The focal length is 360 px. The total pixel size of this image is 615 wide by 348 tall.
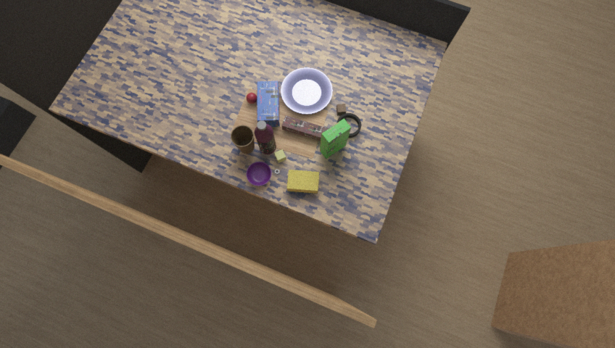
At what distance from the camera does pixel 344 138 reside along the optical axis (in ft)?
4.148

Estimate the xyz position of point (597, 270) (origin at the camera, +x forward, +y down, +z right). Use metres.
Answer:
(1.395, 0.375, 1.125)

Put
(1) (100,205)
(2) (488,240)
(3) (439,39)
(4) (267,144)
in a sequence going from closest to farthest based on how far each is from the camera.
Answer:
1. (1) (100,205)
2. (4) (267,144)
3. (3) (439,39)
4. (2) (488,240)

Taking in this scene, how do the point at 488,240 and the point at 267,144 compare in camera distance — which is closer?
the point at 267,144

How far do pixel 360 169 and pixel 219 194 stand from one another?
1124 mm

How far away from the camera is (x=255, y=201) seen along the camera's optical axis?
217.3 cm

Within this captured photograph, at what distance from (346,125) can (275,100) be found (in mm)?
308

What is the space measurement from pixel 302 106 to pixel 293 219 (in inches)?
35.96

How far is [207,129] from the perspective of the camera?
1388 millimetres

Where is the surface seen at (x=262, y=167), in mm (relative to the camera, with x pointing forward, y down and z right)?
(1337, -26, -168)

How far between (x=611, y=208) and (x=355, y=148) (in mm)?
1858

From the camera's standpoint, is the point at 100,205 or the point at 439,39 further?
the point at 439,39

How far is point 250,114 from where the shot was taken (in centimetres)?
140.4

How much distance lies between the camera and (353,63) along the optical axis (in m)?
1.473

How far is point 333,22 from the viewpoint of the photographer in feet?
5.012

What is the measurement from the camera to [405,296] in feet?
6.645

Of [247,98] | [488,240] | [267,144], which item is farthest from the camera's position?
[488,240]

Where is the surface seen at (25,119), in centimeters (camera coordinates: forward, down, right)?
(225.3, -34.2, -176.2)

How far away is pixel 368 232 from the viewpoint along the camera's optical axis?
4.199ft

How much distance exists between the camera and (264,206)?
7.102 ft

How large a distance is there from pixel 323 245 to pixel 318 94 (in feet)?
3.275

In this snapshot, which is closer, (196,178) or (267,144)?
(267,144)

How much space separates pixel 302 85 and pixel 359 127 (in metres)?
0.289
